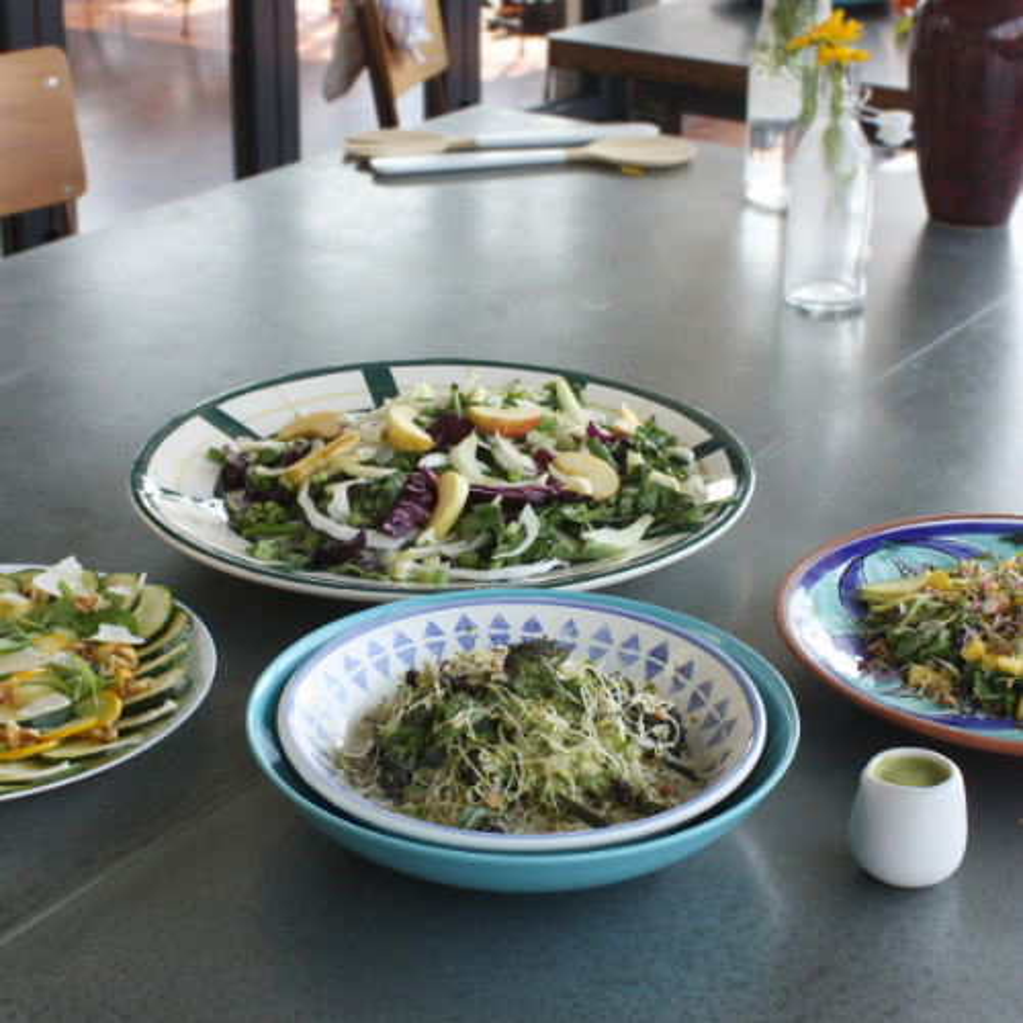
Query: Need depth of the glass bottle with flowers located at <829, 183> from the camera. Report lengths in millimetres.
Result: 1858mm
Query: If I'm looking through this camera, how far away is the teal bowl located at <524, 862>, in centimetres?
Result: 101.9cm
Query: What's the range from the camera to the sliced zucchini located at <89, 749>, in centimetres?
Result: 113.6cm
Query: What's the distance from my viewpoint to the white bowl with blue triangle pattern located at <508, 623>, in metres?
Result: 1.201m
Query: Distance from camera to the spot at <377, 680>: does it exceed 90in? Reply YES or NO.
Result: NO
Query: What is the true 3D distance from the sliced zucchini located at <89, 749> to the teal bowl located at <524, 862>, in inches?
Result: 10.0in
